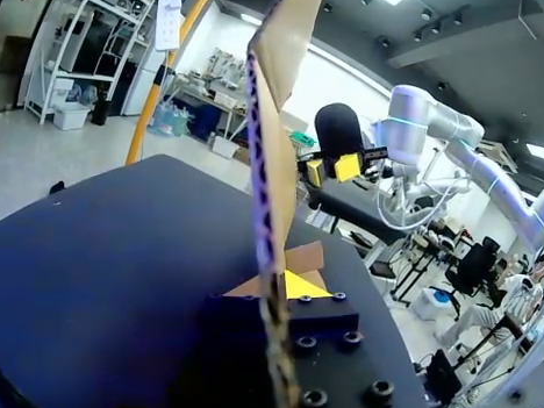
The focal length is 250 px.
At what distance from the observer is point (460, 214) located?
4447mm

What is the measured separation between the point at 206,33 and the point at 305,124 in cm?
276.8

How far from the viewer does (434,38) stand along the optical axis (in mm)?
2179

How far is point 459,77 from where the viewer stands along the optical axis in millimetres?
2894

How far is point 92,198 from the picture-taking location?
0.340 m

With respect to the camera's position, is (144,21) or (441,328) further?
(144,21)

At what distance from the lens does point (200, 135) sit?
418.8 cm

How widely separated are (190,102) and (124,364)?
4641mm

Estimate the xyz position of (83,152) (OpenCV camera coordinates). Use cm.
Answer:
(-182.4, -44.3, 181.0)

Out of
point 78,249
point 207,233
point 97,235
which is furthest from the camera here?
point 207,233

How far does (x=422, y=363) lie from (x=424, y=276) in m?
2.310

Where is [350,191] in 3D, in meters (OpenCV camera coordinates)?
(0.595, -0.092, 1.796)

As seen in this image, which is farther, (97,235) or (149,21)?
(149,21)

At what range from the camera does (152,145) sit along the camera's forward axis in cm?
282.7

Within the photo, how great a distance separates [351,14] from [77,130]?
458.5 cm

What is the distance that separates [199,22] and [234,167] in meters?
2.861

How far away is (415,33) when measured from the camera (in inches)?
101.81

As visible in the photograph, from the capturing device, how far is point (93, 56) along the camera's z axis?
1937 millimetres

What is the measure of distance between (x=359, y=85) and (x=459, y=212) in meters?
3.678

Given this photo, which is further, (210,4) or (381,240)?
(210,4)

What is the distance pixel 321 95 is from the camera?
417.7 centimetres

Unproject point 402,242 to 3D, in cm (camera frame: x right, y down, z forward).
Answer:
(114.7, 35.9, 193.4)

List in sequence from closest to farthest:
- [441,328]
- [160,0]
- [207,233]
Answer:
[207,233]
[160,0]
[441,328]
